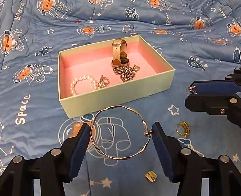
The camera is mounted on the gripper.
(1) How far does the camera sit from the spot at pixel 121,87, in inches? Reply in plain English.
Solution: The distance from the camera to the spot at pixel 121,87 is 8.2 inches.
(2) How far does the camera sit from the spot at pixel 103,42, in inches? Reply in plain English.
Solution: The distance from the camera to the spot at pixel 103,42 is 11.7 inches.
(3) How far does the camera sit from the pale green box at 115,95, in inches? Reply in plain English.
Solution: The distance from the camera to the pale green box at 115,95 is 8.6 inches.
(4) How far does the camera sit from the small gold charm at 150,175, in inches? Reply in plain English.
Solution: The distance from the camera to the small gold charm at 150,175 is 6.1 inches.
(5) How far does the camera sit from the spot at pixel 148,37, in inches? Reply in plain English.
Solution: The distance from the camera to the spot at pixel 148,37 is 14.6 inches.
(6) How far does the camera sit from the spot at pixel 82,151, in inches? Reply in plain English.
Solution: The distance from the camera to the spot at pixel 82,151 is 3.8 inches.
